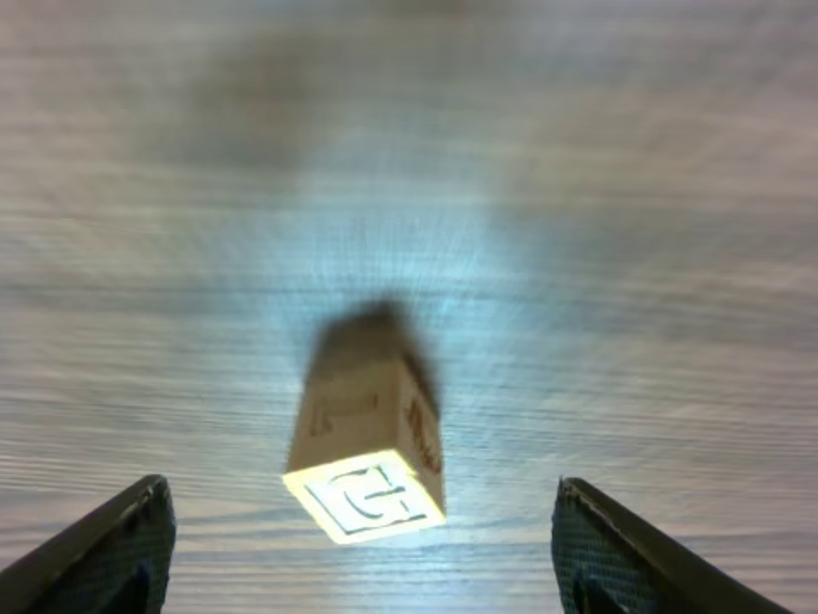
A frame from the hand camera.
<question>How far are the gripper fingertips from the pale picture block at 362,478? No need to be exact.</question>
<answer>roughly 3 centimeters</answer>
